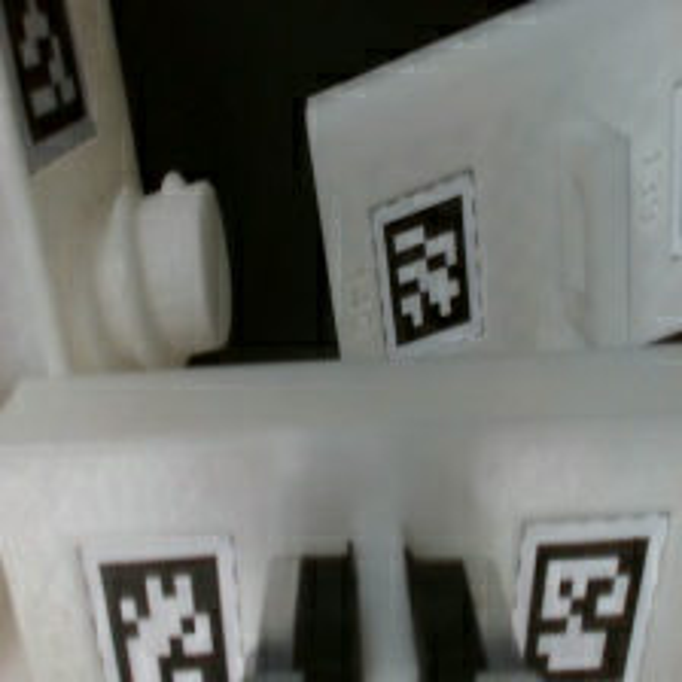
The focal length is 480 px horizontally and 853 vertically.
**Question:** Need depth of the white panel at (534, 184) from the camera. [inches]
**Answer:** About 4.5 in.

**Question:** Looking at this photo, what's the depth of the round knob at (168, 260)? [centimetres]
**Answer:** About 9.0 cm.

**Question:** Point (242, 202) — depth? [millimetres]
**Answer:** About 126 mm.

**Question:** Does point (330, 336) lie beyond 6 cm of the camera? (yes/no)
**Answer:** Yes.

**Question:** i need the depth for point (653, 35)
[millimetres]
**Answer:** About 109 mm.

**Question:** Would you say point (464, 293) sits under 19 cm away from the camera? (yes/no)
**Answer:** Yes.

